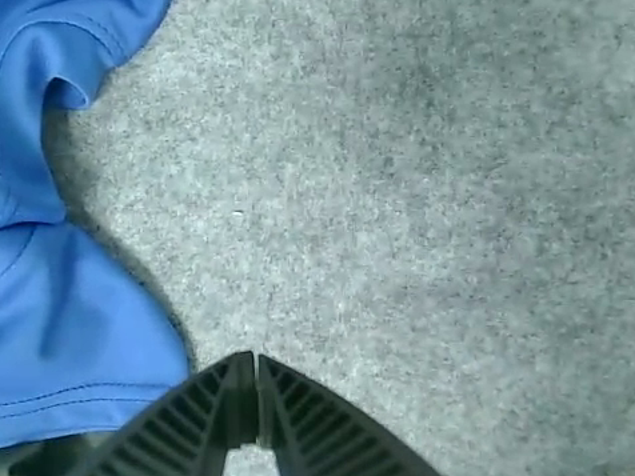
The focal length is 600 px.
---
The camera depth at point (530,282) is 237 millimeters.
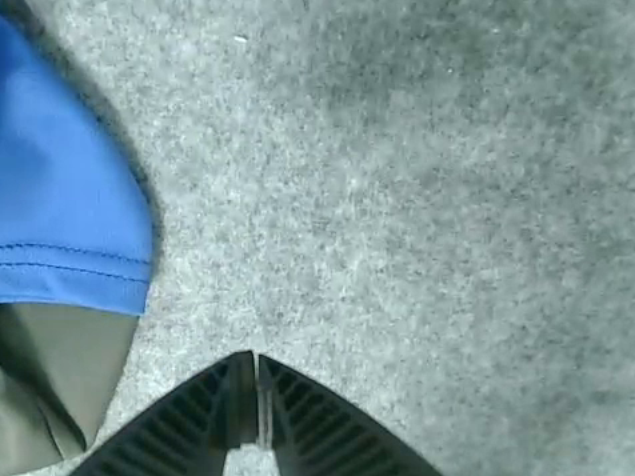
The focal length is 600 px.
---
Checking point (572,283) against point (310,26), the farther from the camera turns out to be point (572,283).
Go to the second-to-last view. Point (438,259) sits 236 millimeters from the camera.
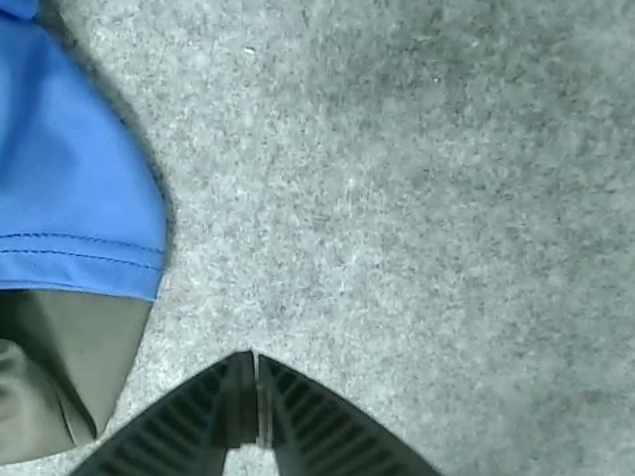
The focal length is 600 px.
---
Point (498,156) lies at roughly 209 millimeters from the camera.
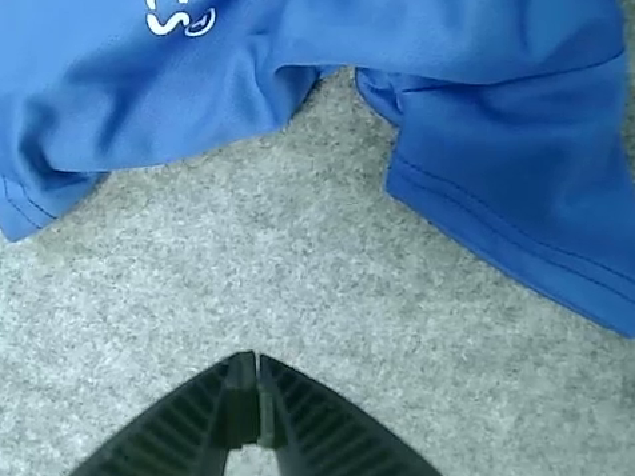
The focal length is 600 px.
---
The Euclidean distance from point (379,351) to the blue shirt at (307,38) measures 116 millimeters.
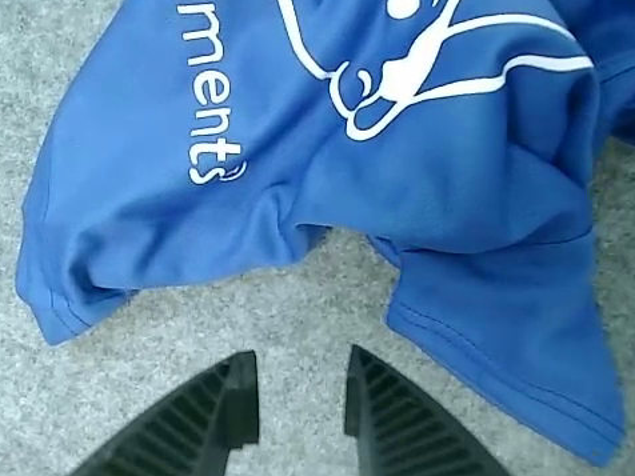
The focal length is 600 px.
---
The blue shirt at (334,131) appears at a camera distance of 213 millimeters.
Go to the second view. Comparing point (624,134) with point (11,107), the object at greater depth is point (624,134).
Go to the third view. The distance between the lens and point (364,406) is 232 millimeters.
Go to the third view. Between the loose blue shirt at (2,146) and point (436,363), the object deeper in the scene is point (436,363).
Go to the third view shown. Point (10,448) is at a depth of 209 millimeters.
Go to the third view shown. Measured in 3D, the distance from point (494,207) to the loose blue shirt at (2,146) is 158 millimeters.
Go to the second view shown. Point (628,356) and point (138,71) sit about 195 millimeters from each other.
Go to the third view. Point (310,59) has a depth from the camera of 198 millimeters.
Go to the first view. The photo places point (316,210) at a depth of 233 millimeters.
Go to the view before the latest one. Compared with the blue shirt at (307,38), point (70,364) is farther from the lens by 64 millimeters.
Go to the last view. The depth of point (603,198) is 234 millimeters.
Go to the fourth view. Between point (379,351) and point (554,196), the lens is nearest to point (554,196).
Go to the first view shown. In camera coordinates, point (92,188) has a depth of 232 millimeters.
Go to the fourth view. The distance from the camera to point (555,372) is 223 millimeters.
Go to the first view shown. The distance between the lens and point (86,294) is 222 millimeters.
